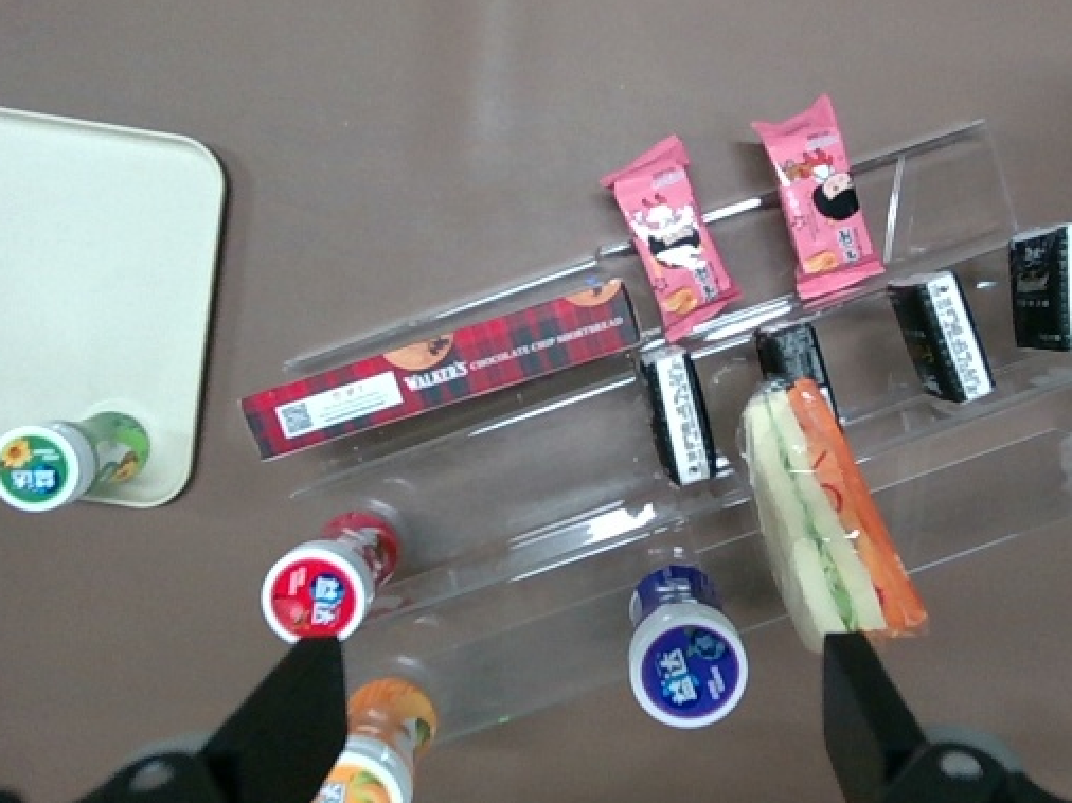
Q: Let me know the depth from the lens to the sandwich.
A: Roughly 40cm
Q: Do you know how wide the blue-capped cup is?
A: Roughly 5cm
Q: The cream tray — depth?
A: Roughly 58cm
